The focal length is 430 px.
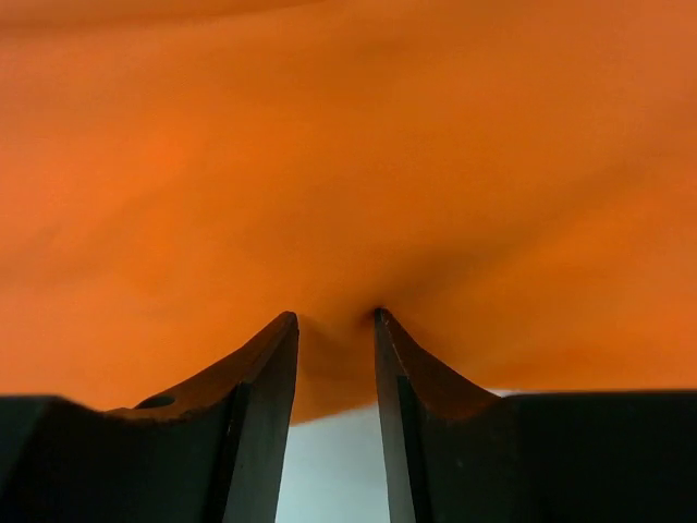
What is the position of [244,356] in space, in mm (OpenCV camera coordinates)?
(-25, 22, 101)

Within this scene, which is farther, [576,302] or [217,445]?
[576,302]

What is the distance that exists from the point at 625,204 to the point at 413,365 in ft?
0.335

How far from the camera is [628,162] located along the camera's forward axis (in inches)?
5.49

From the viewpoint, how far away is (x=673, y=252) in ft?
0.465

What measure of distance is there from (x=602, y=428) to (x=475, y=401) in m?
0.042

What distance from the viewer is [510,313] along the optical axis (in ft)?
0.517

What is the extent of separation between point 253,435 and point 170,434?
0.038m

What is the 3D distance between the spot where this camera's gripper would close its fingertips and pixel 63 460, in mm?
117

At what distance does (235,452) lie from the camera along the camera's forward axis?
6.9 centimetres

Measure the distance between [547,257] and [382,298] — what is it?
0.060 meters

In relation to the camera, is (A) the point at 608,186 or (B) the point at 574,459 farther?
(A) the point at 608,186

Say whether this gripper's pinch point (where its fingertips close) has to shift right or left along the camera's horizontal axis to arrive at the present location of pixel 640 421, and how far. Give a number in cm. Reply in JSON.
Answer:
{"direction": "right", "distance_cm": 2.7}

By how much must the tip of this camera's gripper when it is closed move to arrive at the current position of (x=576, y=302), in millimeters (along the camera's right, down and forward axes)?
(86, -6, 4)

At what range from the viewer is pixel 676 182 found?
0.454 ft

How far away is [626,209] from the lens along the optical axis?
143 mm

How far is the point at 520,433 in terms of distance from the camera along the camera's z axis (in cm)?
3.2

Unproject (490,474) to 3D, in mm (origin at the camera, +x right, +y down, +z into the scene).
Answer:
(12, 18, 37)

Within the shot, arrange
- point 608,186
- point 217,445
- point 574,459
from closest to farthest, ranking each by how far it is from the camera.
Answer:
1. point 574,459
2. point 217,445
3. point 608,186

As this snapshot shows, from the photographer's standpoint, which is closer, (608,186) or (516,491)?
(516,491)

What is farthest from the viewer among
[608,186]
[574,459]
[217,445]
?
[608,186]

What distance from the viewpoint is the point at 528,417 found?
3.2cm

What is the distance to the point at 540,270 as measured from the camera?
0.505ft

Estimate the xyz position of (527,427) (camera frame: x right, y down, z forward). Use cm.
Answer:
(1.3, 1.2, 3.2)
